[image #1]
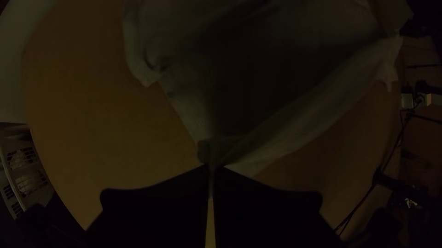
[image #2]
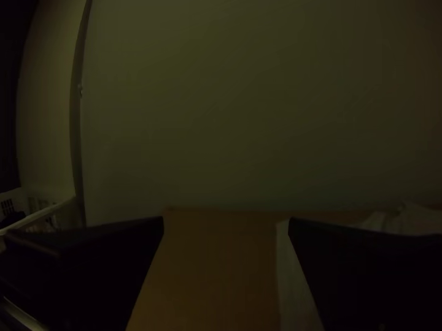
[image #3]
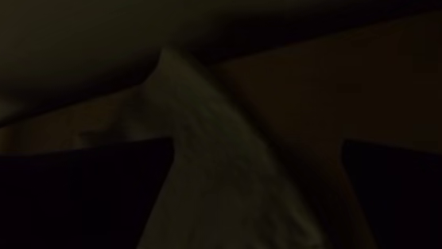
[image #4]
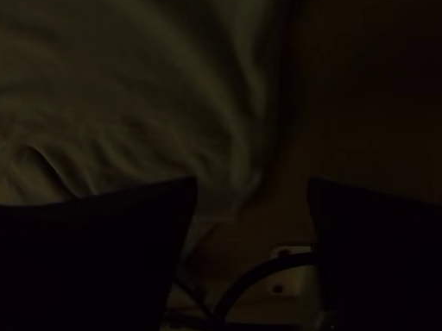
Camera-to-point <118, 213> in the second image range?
64.4 cm
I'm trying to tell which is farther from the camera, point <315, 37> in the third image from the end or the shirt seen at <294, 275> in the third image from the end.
Point <315, 37> in the third image from the end
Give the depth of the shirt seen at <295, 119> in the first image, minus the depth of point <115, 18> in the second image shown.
-38.4 cm
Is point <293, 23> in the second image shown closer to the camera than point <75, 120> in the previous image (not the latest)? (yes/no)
No
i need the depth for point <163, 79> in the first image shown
15.0 cm
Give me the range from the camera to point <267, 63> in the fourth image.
12.9 cm
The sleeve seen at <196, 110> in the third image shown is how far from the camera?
20.8 cm
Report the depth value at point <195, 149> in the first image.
17.7 cm
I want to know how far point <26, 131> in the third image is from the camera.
34.3 cm
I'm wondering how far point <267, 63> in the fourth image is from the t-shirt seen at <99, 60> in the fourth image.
9.1 cm
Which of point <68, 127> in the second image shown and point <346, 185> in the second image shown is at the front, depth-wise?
Point <346, 185> in the second image shown
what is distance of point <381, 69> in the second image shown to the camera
46.8 cm
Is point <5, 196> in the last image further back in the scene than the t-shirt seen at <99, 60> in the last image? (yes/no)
Yes
